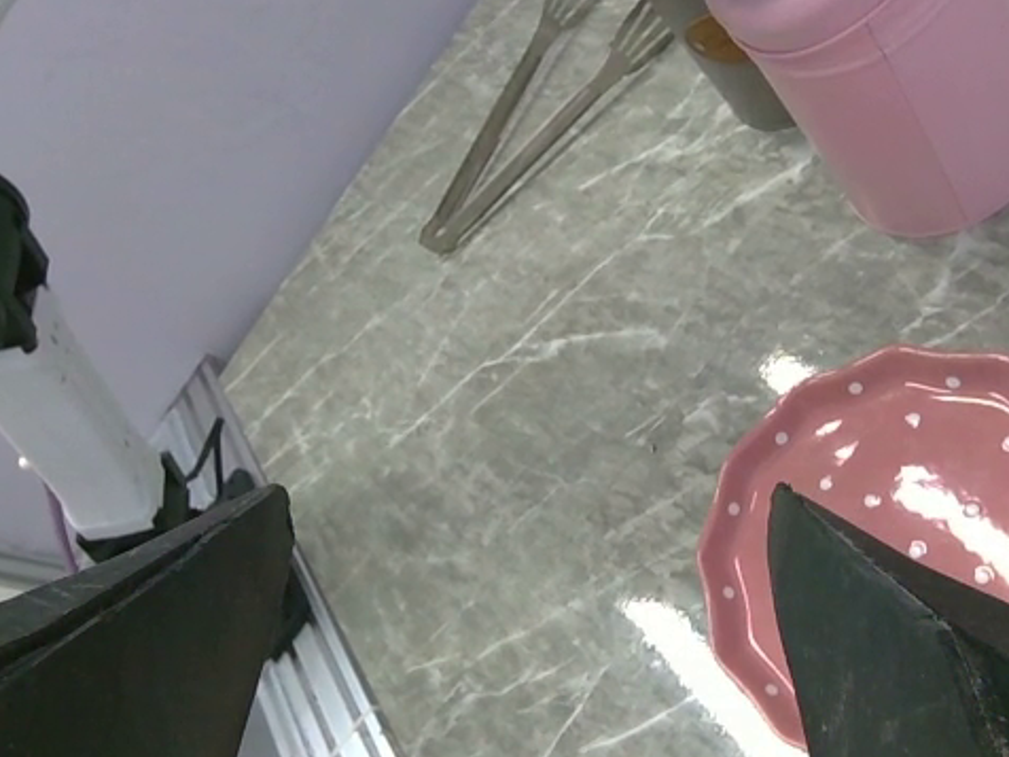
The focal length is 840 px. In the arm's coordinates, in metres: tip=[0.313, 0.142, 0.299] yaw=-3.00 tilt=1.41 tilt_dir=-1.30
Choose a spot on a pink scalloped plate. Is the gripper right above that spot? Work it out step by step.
Pink scalloped plate: pixel (959, 459)
Where the gripper would land: (963, 702)
Error right in the image ≈ 0.022 m
Error up in the image ≈ 0.102 m
Image right, in the arm's axes = (cos(yaw), sin(yaw)) = (cos(-3.00), sin(-3.00)) = (-0.990, -0.141)
Image up, in the arm's axes = (-sin(yaw), cos(yaw)) = (0.141, -0.990)
Move = error right · image right + error up · image up = 0.022 · (-0.990, -0.141) + 0.102 · (0.141, -0.990) = (-0.007, -0.104) m
New position = tip + move = (0.313, 0.142) + (-0.007, -0.104) = (0.306, 0.038) m
Distance to move = √((-0.007)² + (-0.104)²) = 0.104 m
Lined up (within 0.02 m)? 0.104 ≥ 0.02, so no
